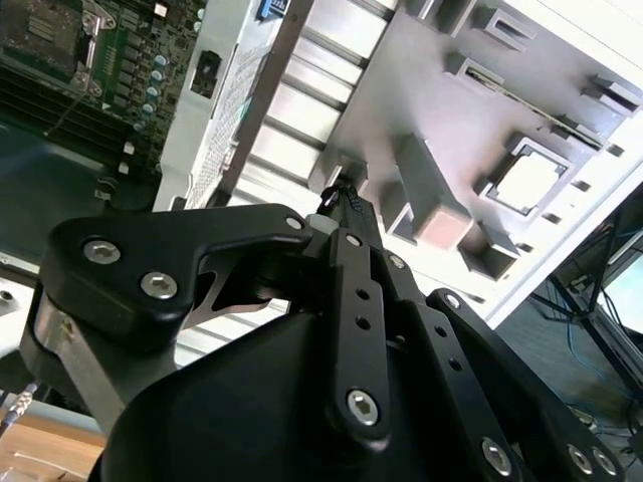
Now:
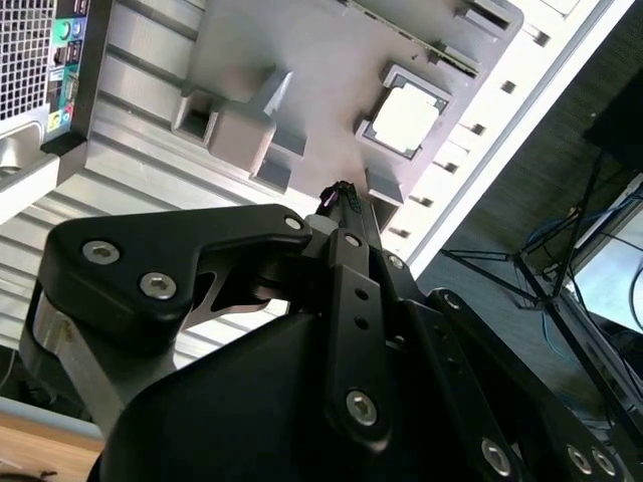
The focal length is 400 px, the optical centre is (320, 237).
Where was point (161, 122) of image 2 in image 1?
[300, 180]
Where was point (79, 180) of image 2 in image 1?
hidden
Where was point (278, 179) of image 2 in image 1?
[407, 233]
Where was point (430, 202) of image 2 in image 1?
[530, 248]
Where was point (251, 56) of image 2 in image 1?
[392, 126]
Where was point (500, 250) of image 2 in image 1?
hidden
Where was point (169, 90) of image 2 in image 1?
[311, 153]
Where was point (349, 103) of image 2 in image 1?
[473, 167]
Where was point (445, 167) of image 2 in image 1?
[548, 218]
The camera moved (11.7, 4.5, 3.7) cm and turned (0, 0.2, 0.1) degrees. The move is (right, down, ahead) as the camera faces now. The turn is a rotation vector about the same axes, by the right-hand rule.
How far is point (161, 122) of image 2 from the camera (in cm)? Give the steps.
Same point in image 1: (300, 180)
Lens distortion: small
Corrected for the turn = (300, 180) rotated by (0, -0.2, -0.1) degrees = (299, 180)
Disparity in x = 299 - 161 = 138 px
Pixels from centre = 299 - 320 = -21 px
Depth = (focal length * move right - pixels from centre * move ahead) / disparity = (400 * 11.7 - (-21) * 3.7) / 138 = (4680 - (-77.7)) / 138 = 4757.7 / 138 = 34.5 cm
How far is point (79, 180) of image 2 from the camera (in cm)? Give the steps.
Same point in image 1: hidden, so can't triangulate
Depth by eye: about 38.0 cm
